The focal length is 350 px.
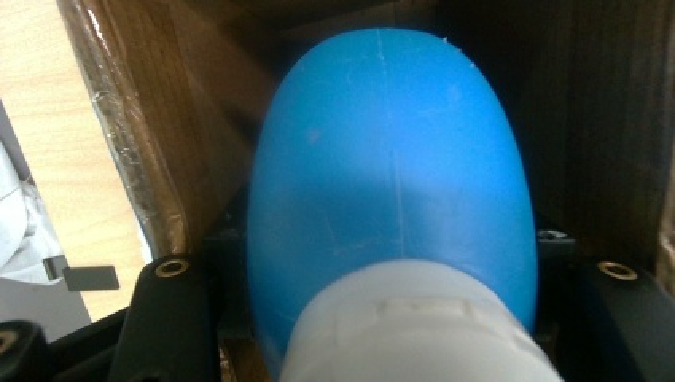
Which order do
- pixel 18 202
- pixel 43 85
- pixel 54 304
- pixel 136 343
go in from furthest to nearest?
pixel 54 304, pixel 18 202, pixel 43 85, pixel 136 343

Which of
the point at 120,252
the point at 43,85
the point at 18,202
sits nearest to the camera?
the point at 43,85

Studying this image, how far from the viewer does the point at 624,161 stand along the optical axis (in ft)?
0.201

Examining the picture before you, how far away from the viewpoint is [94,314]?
296 millimetres

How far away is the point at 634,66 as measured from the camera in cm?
6.5

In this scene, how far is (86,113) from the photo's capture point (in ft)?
0.798

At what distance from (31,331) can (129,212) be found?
22.6cm

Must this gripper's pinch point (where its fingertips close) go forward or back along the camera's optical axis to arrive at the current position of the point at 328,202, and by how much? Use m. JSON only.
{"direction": "back", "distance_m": 0.043}

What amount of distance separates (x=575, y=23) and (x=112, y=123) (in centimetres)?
10.0

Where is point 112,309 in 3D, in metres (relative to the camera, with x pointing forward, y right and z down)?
(0.293, -0.193, 0.101)

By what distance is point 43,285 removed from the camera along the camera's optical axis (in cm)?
106.2

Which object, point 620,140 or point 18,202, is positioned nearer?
point 620,140

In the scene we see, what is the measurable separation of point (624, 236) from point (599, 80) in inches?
1.17

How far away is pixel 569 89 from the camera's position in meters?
0.074

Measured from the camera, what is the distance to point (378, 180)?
69mm

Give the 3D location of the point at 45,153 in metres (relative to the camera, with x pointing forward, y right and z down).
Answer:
(0.256, -0.219, -0.028)

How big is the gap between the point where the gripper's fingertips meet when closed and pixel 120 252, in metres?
0.249

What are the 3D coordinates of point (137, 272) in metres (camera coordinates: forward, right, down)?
(0.280, -0.163, 0.067)

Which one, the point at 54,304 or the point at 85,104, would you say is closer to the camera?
the point at 85,104

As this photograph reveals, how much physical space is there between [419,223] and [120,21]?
0.217 ft

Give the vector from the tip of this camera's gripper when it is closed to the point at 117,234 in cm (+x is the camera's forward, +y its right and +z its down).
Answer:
(15.7, -18.4, 2.7)

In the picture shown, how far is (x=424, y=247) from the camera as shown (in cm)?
6.8

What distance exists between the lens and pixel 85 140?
249 millimetres

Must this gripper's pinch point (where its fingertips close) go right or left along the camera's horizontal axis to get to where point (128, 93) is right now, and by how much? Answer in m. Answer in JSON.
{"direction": "left", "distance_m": 0.046}

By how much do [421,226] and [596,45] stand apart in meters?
0.056

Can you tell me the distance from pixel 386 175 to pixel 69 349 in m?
0.075
